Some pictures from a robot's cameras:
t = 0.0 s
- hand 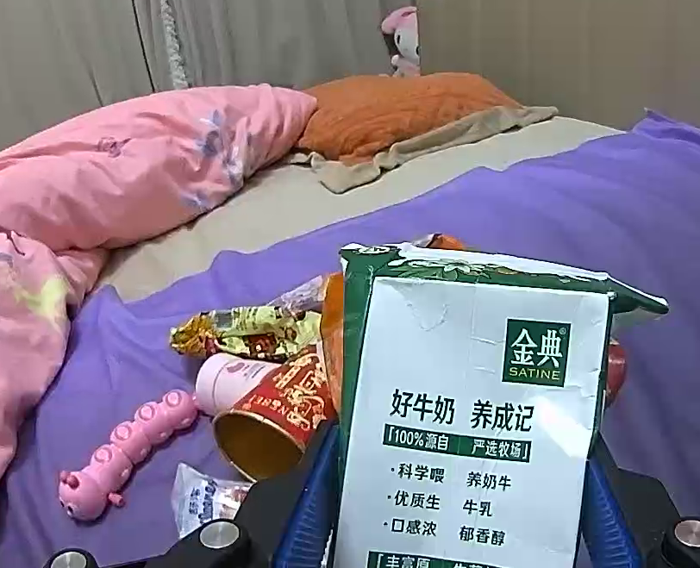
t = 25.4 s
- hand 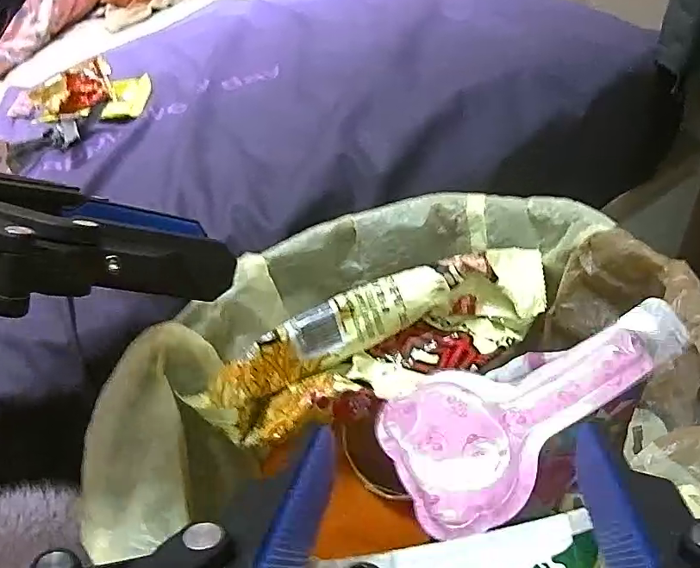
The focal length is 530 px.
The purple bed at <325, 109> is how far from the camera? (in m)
0.39 m.
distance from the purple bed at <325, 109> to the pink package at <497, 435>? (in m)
roughly 0.31 m
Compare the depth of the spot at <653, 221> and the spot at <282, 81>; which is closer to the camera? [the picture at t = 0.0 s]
Closer: the spot at <653, 221>
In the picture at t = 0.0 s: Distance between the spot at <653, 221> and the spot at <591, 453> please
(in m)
Approximately 0.48 m.
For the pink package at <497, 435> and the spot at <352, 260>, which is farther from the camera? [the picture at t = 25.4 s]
The spot at <352, 260>, by depth.
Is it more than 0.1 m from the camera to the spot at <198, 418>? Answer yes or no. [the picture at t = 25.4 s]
Yes.
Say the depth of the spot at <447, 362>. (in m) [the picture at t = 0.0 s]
Maybe 0.11 m.
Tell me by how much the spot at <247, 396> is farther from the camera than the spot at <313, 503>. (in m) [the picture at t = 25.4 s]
It's 0.09 m farther away.
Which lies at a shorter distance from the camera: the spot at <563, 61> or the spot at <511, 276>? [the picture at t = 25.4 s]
Should be the spot at <511, 276>.
